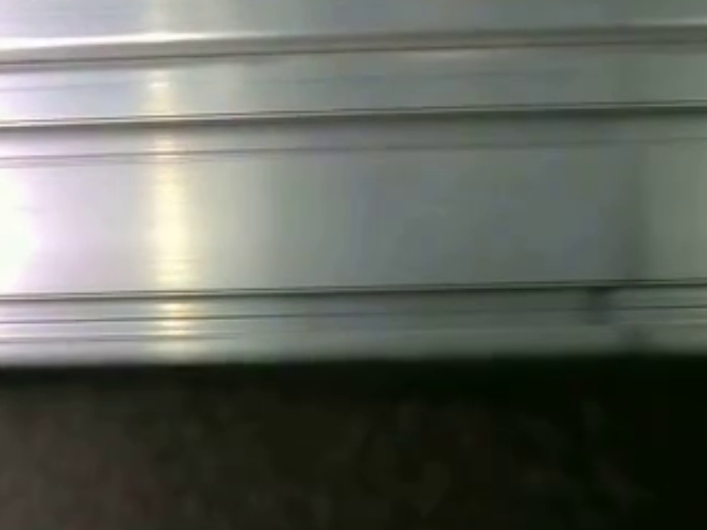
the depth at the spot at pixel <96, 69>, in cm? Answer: approx. 21.6cm
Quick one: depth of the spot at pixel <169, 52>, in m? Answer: approx. 0.213m
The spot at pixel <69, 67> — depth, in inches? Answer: approx. 8.5in
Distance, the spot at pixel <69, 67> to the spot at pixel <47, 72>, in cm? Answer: approx. 0.6cm
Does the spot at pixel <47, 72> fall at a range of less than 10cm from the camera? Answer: no
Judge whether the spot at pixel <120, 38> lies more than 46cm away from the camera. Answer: no
